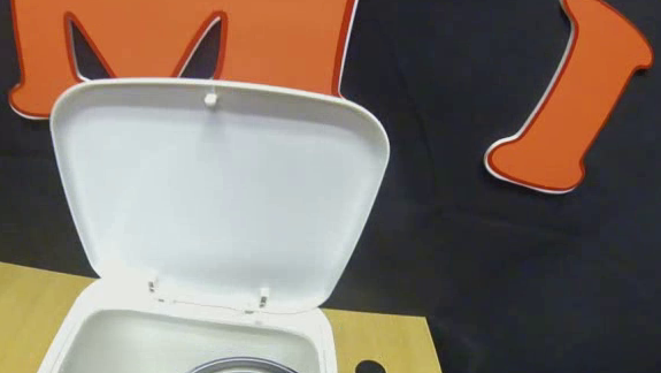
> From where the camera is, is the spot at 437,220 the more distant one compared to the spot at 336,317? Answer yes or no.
No
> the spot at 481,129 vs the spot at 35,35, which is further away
Of the spot at 481,129 and the spot at 35,35, the more distant from the viewpoint is the spot at 481,129.
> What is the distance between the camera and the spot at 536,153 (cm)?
The spot at 536,153 appears at a camera distance of 36 cm.
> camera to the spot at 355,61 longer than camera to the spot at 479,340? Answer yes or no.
No
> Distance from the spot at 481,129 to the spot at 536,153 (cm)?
The 3D distance between the spot at 536,153 and the spot at 481,129 comes to 8 cm.
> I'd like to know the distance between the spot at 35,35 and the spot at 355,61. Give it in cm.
The distance of the spot at 35,35 from the spot at 355,61 is about 27 cm.
